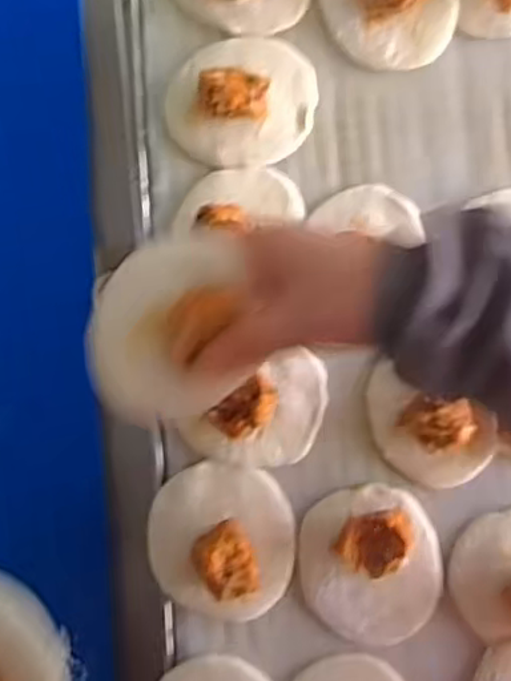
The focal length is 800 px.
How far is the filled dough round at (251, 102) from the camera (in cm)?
52.3
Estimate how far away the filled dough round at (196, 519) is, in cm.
50.6
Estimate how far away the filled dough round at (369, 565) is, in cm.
50.3
